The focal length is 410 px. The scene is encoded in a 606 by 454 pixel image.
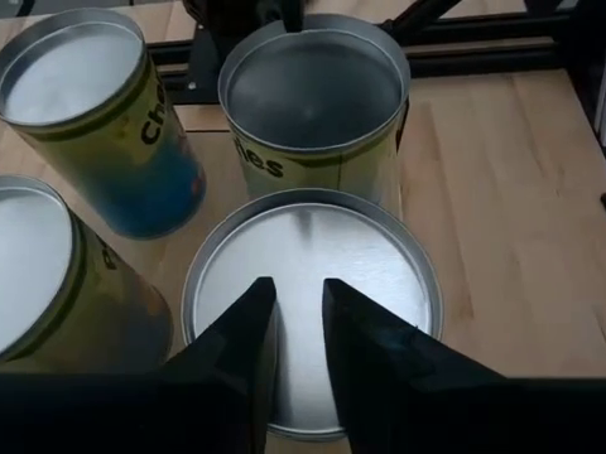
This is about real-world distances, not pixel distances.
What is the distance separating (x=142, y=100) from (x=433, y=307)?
13.6cm

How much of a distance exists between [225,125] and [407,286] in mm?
384

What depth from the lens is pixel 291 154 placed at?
137 mm

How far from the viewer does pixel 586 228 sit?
0.384 metres

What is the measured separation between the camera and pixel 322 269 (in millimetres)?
117

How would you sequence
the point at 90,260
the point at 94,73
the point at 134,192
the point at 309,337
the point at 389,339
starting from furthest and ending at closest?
1. the point at 134,192
2. the point at 94,73
3. the point at 90,260
4. the point at 309,337
5. the point at 389,339

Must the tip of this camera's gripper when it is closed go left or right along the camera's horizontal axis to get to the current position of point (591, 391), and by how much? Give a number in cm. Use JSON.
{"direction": "right", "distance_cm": 2.4}

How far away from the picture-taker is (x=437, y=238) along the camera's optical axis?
1.258 ft

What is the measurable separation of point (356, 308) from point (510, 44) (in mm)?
507

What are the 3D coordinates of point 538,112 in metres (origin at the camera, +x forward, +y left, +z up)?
(0.448, -0.246, 0.120)

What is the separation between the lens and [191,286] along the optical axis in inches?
4.59

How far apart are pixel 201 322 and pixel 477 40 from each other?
0.503 meters

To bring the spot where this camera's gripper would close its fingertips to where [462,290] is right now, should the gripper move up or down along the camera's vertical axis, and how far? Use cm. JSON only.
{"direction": "down", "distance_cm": 3.4}

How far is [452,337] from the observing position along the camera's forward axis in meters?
0.341

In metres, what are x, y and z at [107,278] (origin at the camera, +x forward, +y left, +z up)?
(0.143, 0.071, -0.019)

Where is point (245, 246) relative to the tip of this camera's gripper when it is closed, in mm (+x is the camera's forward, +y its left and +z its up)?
(12, 18, 14)

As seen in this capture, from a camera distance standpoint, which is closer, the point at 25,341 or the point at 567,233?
the point at 25,341

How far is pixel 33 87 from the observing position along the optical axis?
15.9 cm

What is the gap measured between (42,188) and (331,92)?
0.104m

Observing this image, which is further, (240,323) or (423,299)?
(423,299)

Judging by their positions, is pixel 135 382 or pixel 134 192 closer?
pixel 135 382

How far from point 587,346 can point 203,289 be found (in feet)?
1.120

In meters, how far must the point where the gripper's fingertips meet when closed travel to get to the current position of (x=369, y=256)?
0.023

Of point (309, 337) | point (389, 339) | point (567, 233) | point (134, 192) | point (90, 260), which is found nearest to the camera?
point (389, 339)

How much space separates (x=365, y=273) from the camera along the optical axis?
11.7cm

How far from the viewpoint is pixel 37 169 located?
0.443 metres

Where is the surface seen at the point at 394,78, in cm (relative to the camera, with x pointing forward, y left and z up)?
(14.7, -3.2, 5.2)
